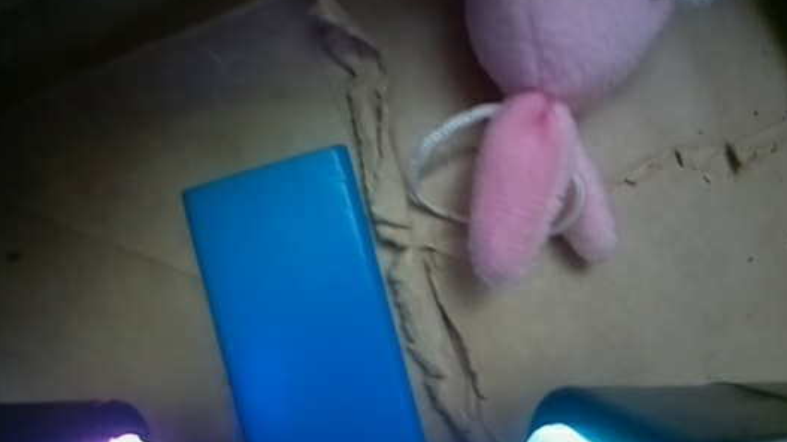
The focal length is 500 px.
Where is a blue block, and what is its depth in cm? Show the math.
Location: (309, 360)
Edge pixels: (226, 368), (393, 324)
Size in pixels = sqrt((393 - 226)^2 + (368 - 324)^2) = 173 px
Actual size ≈ 3.7 cm
Depth = focal length * actual size / size in pixels = 500 * 3.7 / 173 = 10.7 cm
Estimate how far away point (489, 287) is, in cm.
11.8
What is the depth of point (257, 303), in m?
0.11
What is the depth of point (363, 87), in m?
0.12
